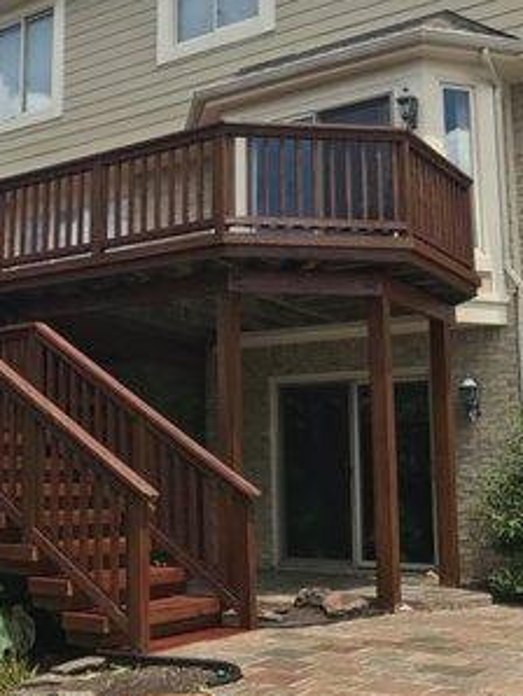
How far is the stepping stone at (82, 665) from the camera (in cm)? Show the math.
Edges: (49, 672), (106, 661)
Actual size ~ 34.4 cm
Size in pixels = sqrt((106 - 49)**2 + (672 - 661)**2) = 58 px
Focal length ~ 1020 px
Depth = focal length * actual size / size in pixels = 1020 * 34.4 / 58 = 605.0 cm
